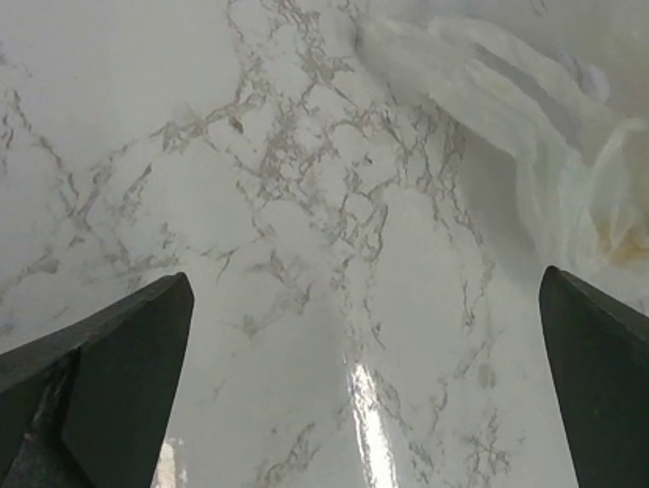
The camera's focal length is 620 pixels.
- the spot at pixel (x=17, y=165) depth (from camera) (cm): 22.0
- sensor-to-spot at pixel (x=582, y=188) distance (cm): 28.7
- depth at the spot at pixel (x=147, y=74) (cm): 25.7
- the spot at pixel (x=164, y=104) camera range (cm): 25.7
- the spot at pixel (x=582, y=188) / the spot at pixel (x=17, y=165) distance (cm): 24.1
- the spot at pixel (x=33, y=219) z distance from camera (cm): 21.8
